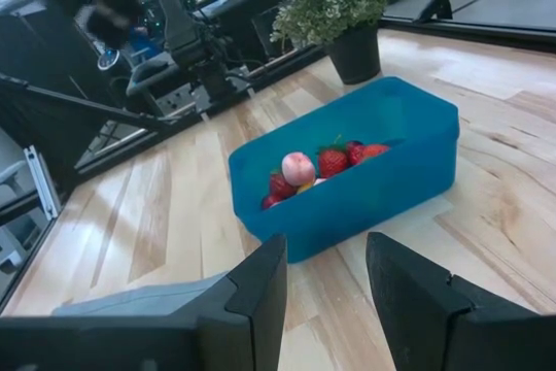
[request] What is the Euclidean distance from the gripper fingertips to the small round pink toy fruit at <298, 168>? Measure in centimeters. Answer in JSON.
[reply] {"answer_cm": 21.0}
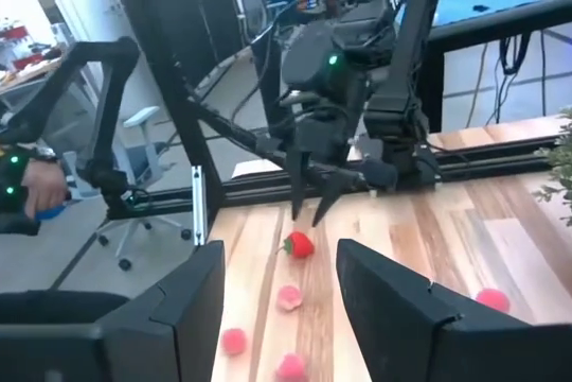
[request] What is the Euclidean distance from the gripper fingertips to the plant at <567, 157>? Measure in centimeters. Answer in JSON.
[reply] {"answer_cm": 41.9}
